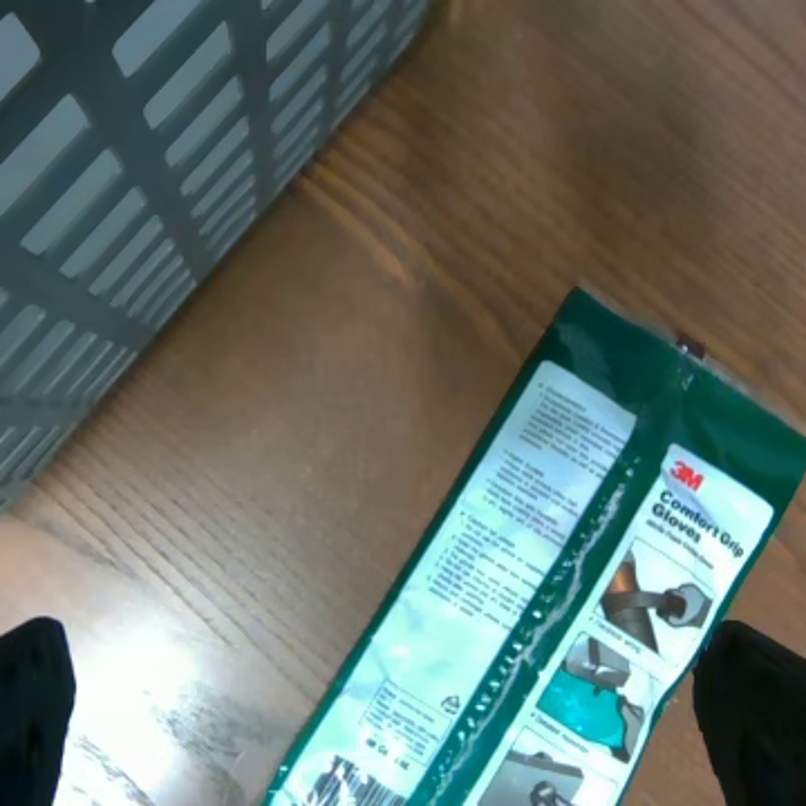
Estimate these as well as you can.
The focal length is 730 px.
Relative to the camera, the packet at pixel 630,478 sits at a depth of 33.1 centimeters.
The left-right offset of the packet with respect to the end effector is 11.5 centimeters to the right.
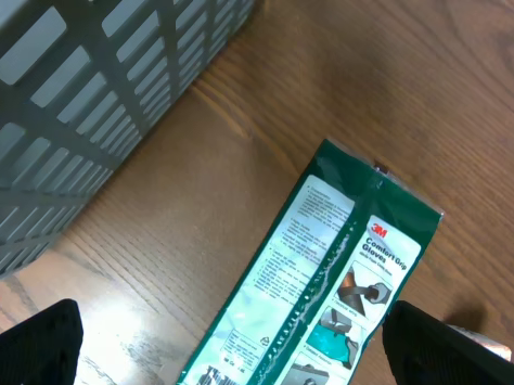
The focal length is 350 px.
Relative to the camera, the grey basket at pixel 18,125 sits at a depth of 12.3 centimeters.
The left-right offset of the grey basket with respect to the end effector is 7.4 centimeters to the left.
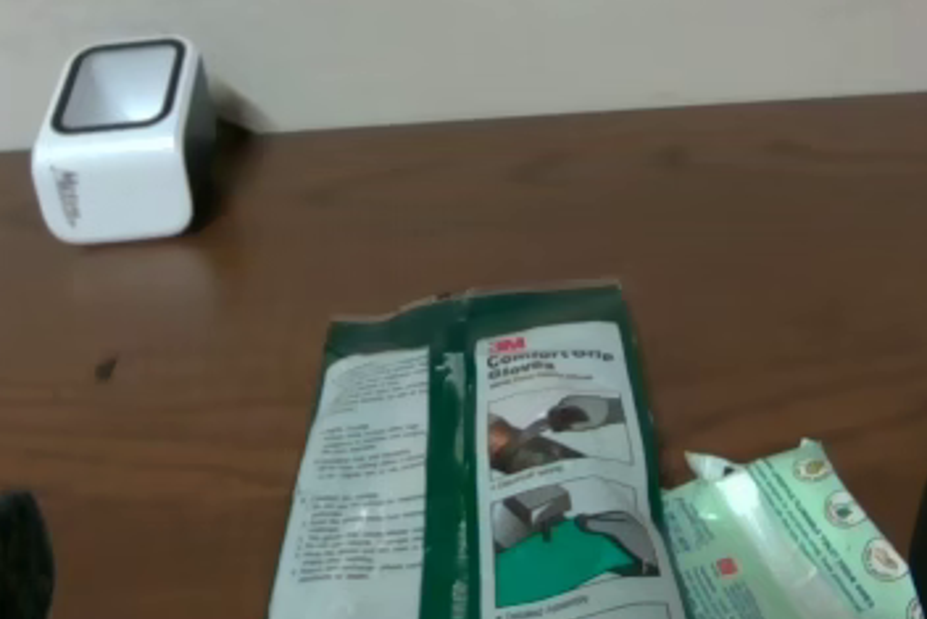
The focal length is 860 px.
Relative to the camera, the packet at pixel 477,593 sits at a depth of 26.4 centimeters.
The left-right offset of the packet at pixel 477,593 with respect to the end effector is 0.3 centimeters to the right.
